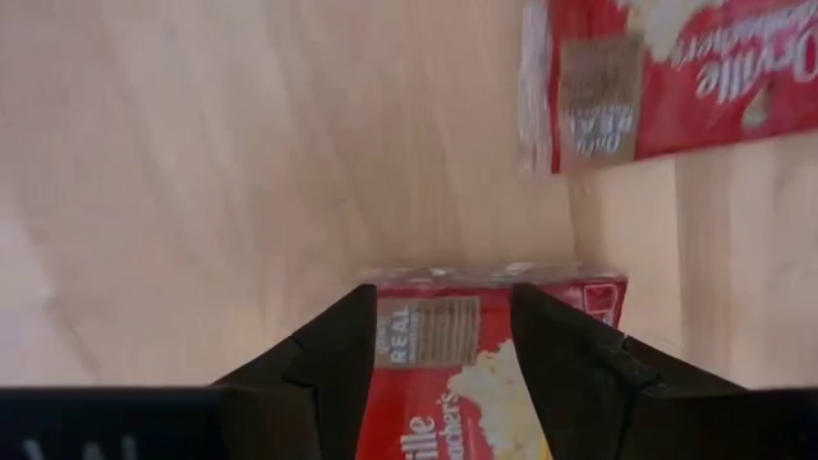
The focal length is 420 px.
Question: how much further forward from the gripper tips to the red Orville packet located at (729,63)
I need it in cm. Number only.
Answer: 5.7

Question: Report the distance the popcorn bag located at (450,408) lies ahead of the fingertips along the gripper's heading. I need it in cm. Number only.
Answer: 2.4

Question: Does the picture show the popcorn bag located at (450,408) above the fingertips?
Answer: no

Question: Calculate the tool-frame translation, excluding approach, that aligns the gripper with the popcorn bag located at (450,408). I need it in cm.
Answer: right: 0.4, down: 5.7

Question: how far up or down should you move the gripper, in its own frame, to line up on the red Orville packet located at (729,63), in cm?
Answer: up: 6.3

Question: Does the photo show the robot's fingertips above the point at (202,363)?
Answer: yes

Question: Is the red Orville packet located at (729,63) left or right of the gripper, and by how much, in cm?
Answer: right: 9.9

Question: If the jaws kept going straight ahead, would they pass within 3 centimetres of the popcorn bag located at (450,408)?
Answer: no

